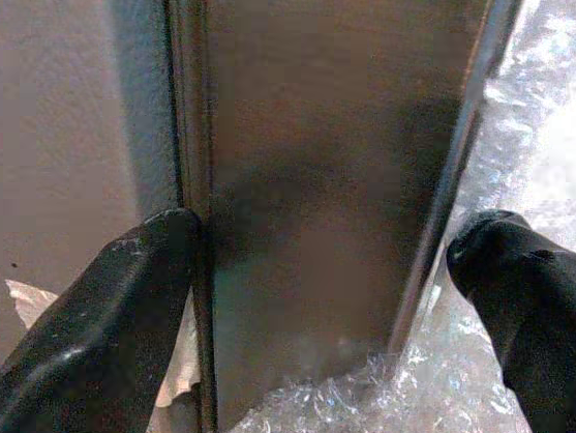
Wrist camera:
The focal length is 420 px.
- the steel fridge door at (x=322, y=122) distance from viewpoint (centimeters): 7.8
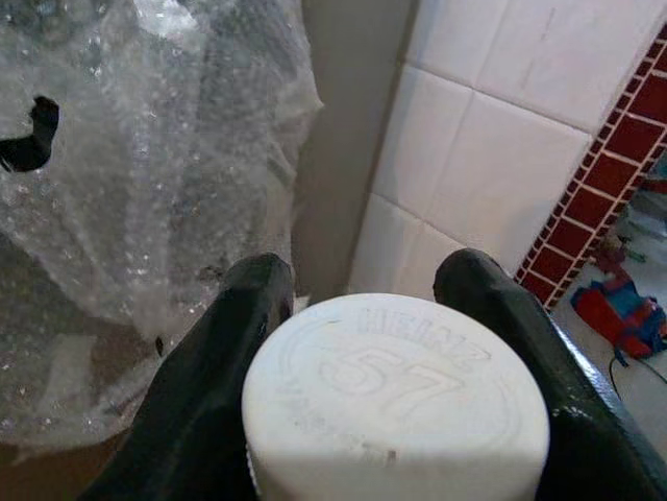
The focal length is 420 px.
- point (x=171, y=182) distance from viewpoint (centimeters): 27.3
